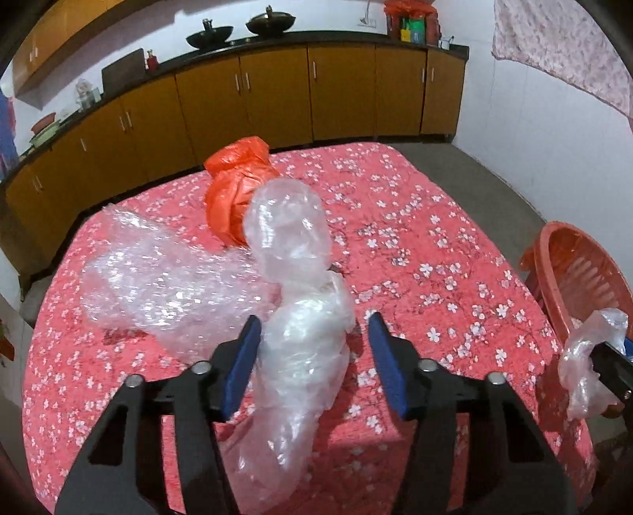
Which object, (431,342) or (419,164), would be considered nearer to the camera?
(431,342)

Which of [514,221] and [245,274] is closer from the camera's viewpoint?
[245,274]

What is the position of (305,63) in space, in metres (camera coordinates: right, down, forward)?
(-0.059, -1.088, 1.054)

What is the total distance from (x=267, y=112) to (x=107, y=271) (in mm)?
1418

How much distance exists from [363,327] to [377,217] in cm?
11.0

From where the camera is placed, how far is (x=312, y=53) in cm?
101.5

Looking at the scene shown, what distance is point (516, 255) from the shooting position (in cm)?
80.5

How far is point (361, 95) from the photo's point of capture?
1.256m

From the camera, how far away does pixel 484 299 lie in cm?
14.8

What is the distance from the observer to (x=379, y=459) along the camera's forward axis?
0.292 ft

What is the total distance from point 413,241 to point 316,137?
4.742 ft

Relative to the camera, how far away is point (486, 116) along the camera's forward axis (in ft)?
3.795

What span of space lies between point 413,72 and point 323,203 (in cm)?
159.5

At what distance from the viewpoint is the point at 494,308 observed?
0.142m

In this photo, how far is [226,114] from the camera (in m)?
1.177

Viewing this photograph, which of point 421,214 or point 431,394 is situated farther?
point 421,214

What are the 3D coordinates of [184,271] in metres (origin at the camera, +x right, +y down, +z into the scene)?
(-0.076, 0.009, 0.127)

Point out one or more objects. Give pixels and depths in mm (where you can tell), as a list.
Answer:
- long crumpled clear plastic bag (293, 237)
- orange bag (233, 185): 160 mm
- pink flowered cloth (434, 222): 211 mm
